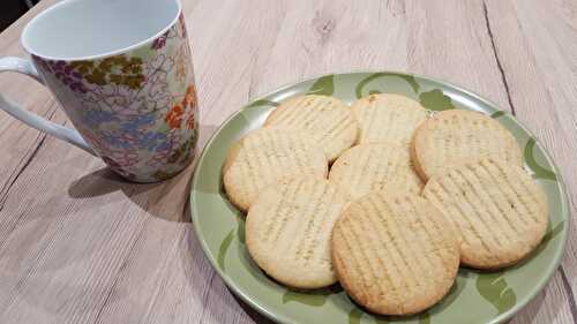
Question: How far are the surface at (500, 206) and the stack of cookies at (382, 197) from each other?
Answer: 2.4 inches

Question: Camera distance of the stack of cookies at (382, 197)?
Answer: 13.4 inches

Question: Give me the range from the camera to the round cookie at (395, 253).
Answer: 12.6 inches

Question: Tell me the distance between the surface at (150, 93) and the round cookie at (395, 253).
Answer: 6.1 inches

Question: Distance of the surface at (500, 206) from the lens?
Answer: 13.3 inches

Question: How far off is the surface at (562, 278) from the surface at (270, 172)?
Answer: 6.6 inches

